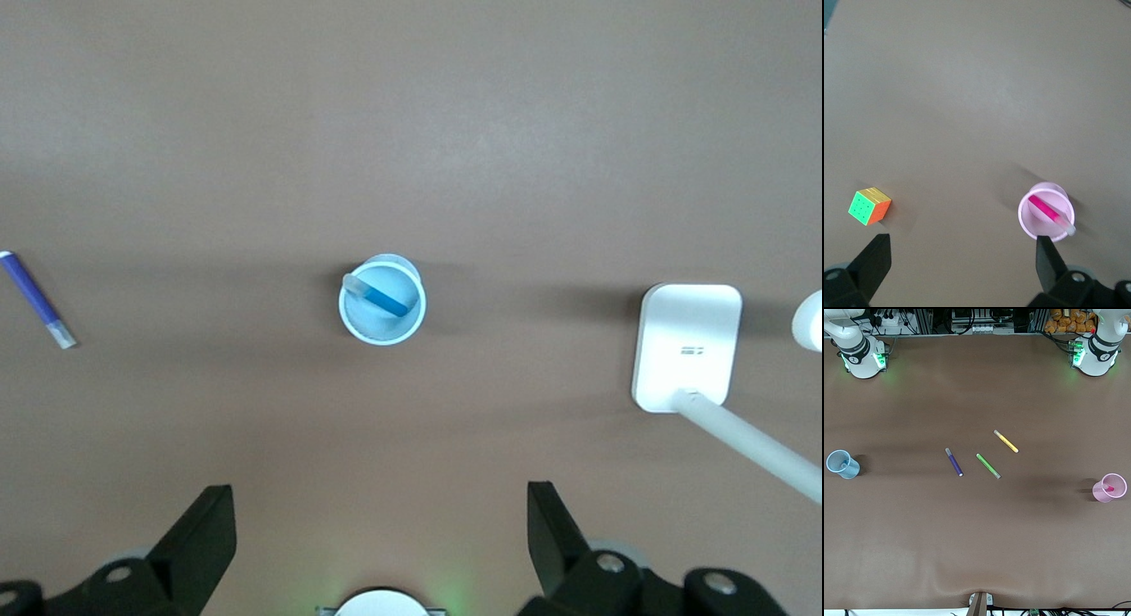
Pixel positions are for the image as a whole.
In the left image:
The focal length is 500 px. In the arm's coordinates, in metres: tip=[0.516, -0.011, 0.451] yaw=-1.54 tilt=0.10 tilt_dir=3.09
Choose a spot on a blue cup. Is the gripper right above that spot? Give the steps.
Blue cup: at (355, 322)
Spot straight below the gripper: (404, 280)
Gap right in the image ≈ -0.052 m
Gap up in the image ≈ -0.035 m
Image right, in the arm's axes = (cos(yaw), sin(yaw)) = (cos(-1.54), sin(-1.54)) = (0.031, -1.000)
Image up, in the arm's axes = (-sin(yaw), cos(yaw)) = (1.000, 0.031)
Move = gap right · image right + gap up · image up = -0.052 · (0.031, -1.000) + (-0.035) · (1.000, 0.031) = (-0.037, 0.051) m
Goal = tip + move = (0.516, -0.011) + (-0.037, 0.051) = (0.479, 0.040) m
Distance to move = √((-0.037)² + 0.051²) = 0.063 m
Lined up (within 0.02 m)? 0.063 ≥ 0.02, so no
